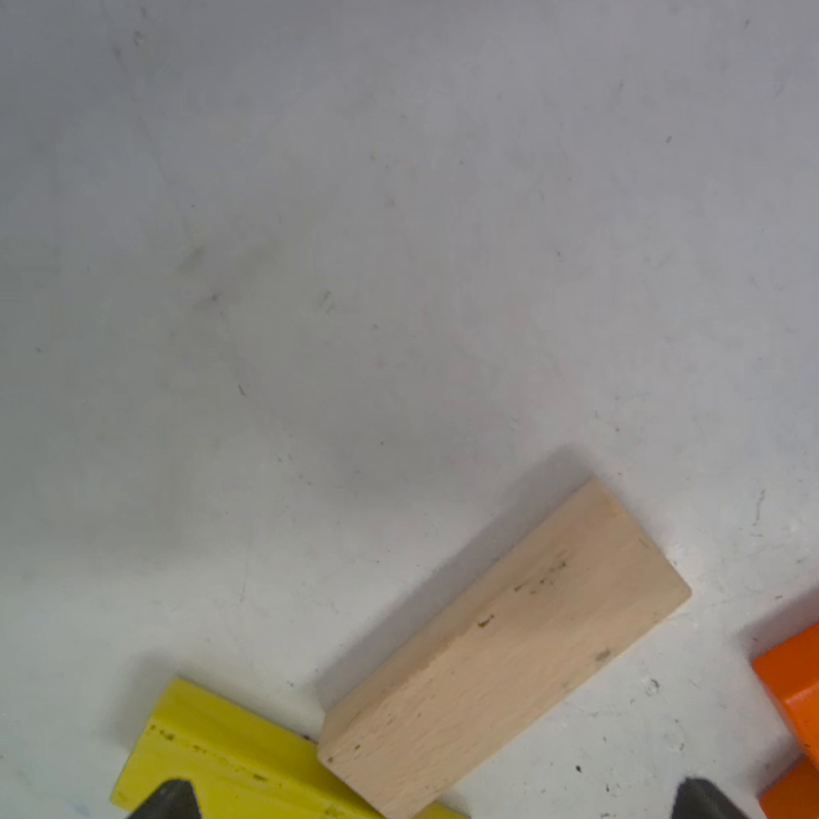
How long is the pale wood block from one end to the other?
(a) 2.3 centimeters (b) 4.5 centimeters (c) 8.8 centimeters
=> c
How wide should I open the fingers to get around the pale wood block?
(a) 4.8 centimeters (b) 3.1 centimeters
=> b
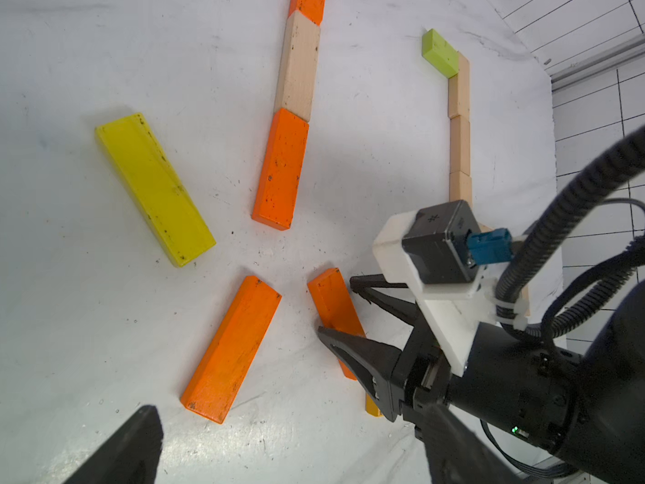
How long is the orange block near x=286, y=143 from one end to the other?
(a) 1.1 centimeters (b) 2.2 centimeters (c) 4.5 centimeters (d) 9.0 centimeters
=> d
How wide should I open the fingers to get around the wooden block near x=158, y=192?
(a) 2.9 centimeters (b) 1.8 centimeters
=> a
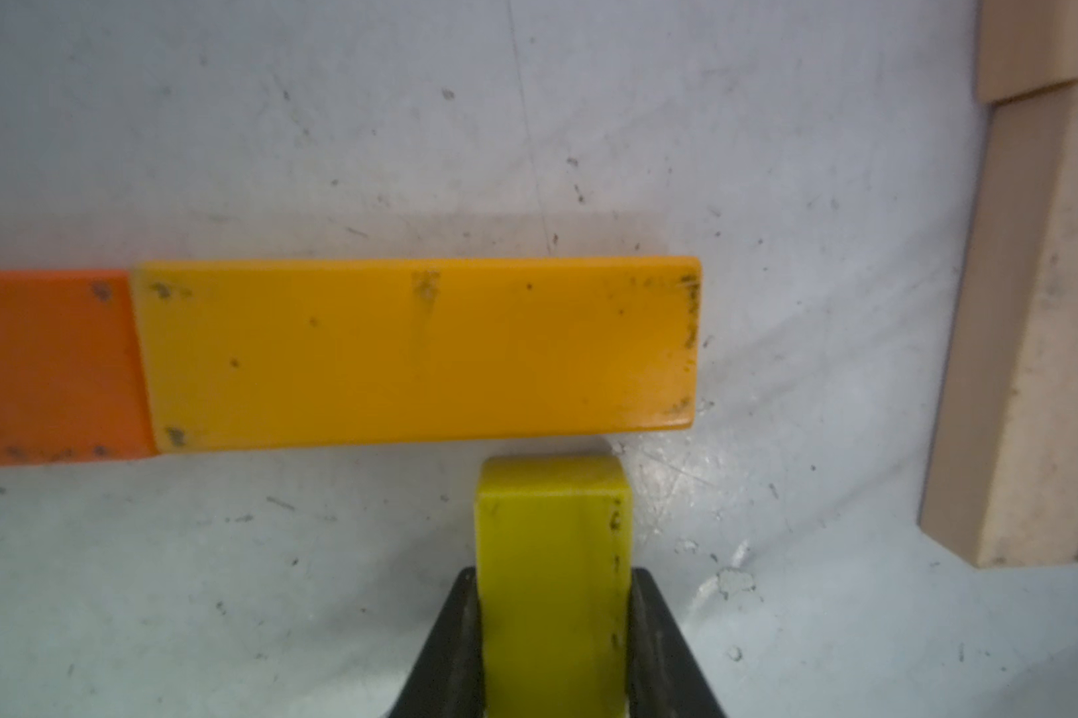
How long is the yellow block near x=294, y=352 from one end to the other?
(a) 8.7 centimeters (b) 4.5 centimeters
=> a
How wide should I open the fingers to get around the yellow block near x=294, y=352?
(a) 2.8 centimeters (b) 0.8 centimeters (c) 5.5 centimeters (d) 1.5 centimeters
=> a
